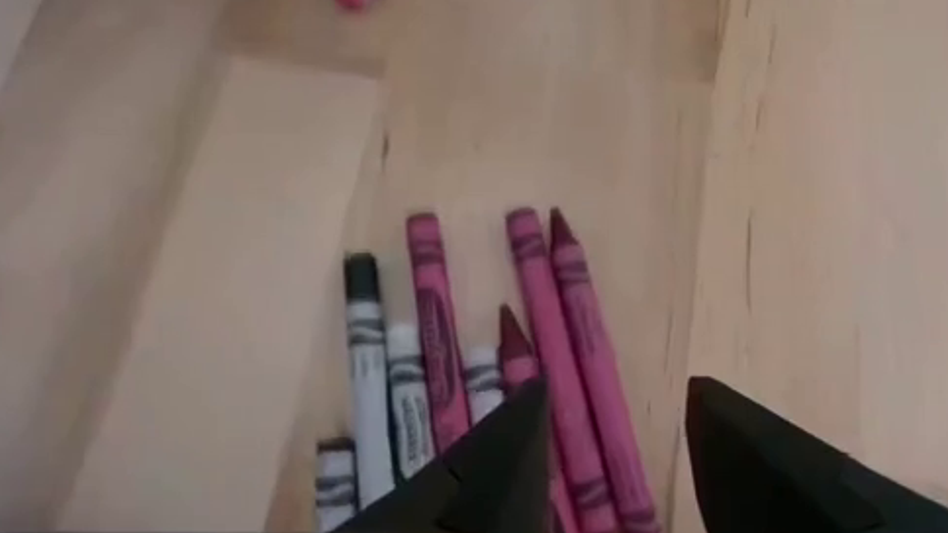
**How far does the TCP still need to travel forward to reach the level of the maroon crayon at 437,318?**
~43 millimeters.

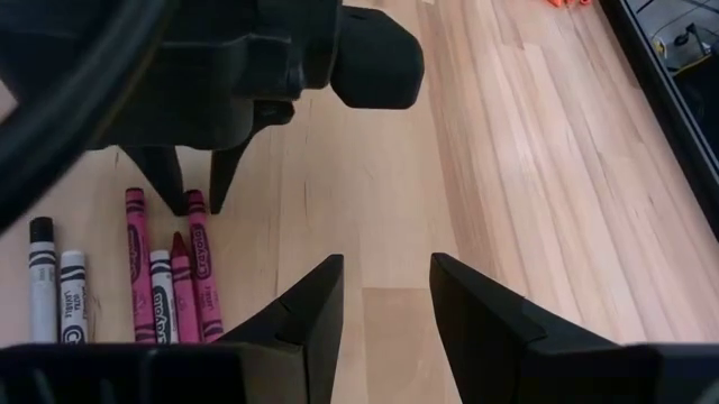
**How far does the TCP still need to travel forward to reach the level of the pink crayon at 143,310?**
~36 millimeters.

